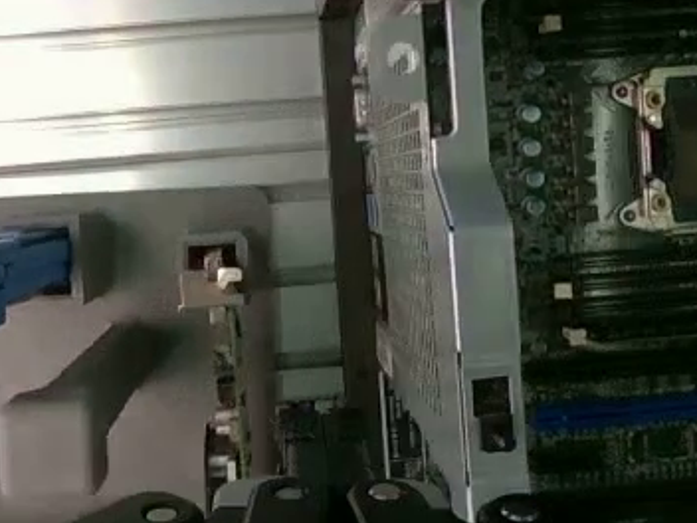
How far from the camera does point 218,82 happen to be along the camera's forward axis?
0.354 meters

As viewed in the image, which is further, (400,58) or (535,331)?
(535,331)

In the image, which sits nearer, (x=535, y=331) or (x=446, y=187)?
(x=446, y=187)

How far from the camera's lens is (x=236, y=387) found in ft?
0.951

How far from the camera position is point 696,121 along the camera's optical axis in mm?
359

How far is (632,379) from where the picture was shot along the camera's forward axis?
0.370 meters

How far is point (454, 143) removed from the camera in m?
0.215

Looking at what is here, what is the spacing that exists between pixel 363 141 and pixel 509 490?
0.563ft

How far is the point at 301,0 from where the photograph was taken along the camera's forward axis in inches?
13.89

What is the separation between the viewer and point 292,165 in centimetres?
36.2

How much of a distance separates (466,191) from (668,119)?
189mm

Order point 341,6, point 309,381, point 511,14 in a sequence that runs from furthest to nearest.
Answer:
1. point 309,381
2. point 511,14
3. point 341,6

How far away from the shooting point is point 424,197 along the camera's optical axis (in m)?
0.227

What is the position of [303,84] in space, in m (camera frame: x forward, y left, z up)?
(0.357, 0.021, 0.082)

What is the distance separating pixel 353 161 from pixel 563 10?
0.371ft

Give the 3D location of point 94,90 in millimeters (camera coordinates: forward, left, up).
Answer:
(350, 118, 80)

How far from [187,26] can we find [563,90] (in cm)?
17.3

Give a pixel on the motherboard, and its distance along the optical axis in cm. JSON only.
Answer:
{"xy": [642, 415], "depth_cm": 36.9}
